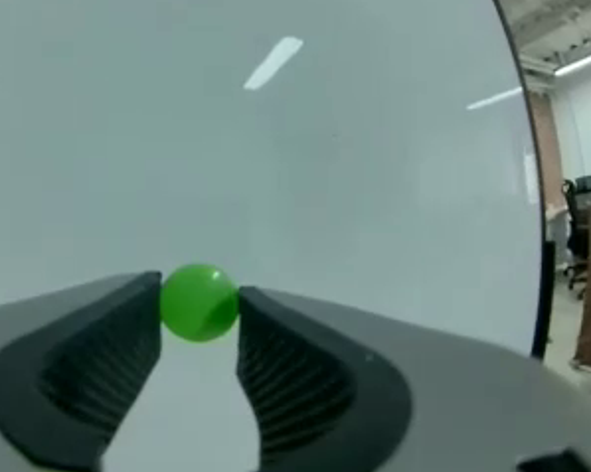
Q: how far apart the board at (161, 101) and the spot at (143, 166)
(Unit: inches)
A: 2.6 inches
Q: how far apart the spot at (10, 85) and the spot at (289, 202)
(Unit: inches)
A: 12.1 inches
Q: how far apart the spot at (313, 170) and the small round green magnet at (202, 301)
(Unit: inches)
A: 8.7 inches
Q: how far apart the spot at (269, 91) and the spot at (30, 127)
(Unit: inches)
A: 9.7 inches
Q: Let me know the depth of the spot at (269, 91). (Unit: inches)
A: 11.1 inches
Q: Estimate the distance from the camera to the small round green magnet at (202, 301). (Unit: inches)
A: 4.4 inches
